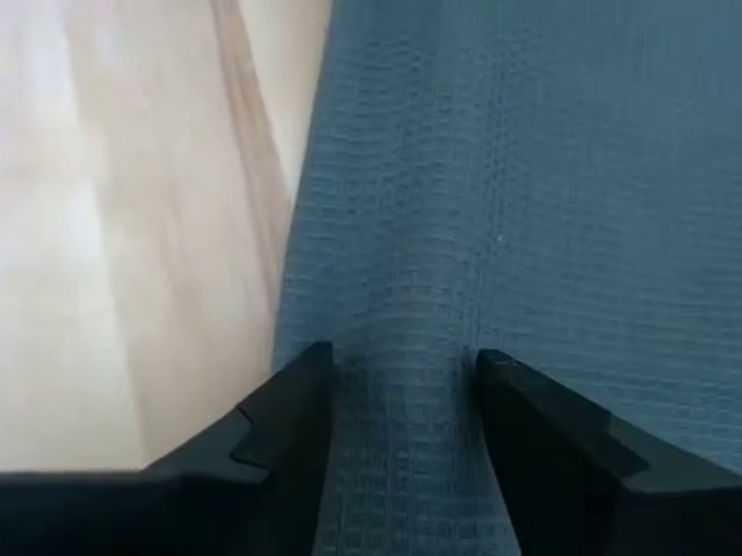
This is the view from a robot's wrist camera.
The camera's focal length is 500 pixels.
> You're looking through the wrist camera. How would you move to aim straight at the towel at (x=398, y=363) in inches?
About 0.1 inches left and 0.1 inches up.
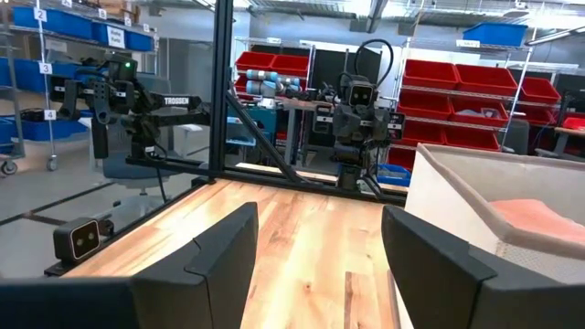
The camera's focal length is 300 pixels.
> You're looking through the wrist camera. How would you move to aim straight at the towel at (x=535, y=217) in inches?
About 10.3 inches right and 4.5 inches down.
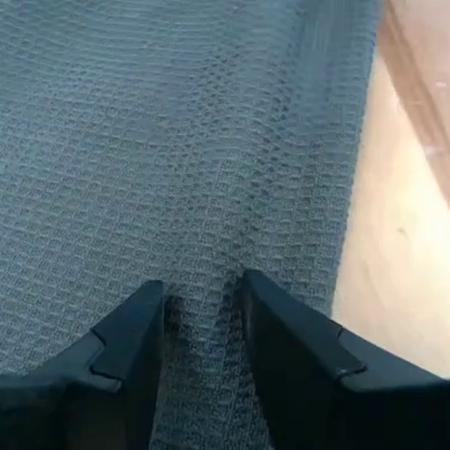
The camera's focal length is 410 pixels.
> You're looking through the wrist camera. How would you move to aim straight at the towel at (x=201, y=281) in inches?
About 0.1 inches left and 0.2 inches up.
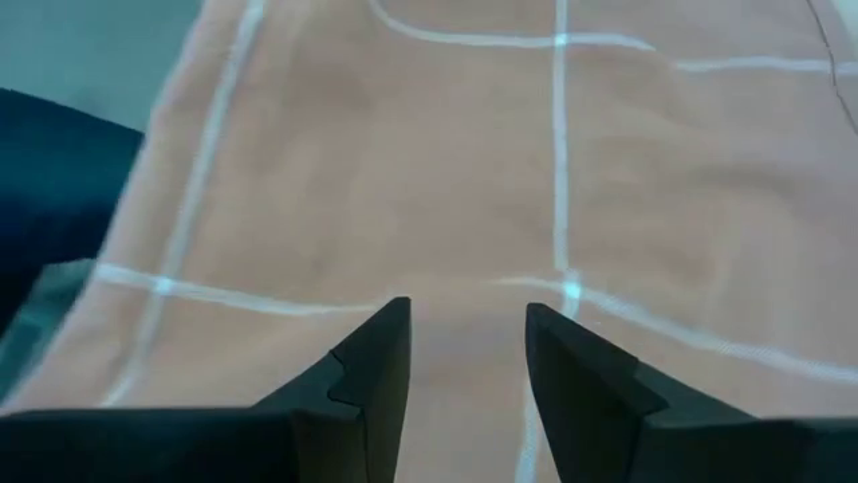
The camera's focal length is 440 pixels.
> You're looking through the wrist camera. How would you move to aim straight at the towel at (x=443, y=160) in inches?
About 0.1 inches left and 0.6 inches up.
